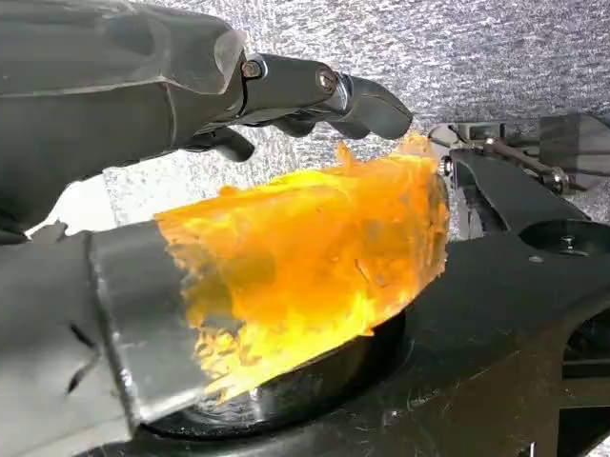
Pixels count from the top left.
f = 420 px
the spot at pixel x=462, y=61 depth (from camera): 525 millimetres
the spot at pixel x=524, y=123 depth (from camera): 496 millimetres
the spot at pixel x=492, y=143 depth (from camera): 491 millimetres
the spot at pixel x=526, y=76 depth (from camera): 485 millimetres
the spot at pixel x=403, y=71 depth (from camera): 580 millimetres
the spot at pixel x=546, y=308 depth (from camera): 137 millimetres
